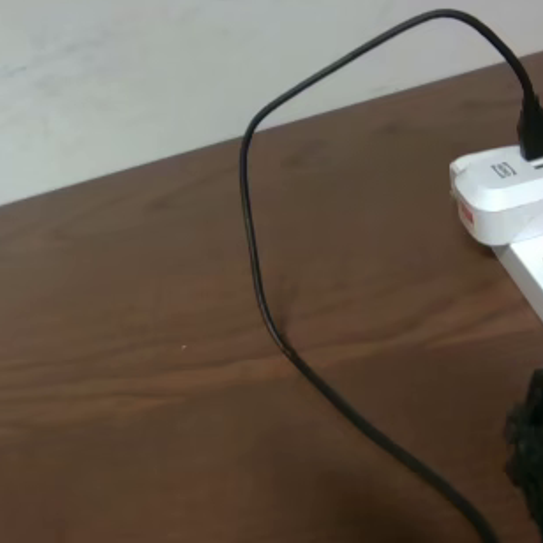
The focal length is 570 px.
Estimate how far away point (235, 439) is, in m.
0.29
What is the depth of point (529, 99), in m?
0.30
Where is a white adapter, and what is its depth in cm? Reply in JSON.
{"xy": [519, 198], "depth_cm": 30.1}
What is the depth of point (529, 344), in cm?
28.3
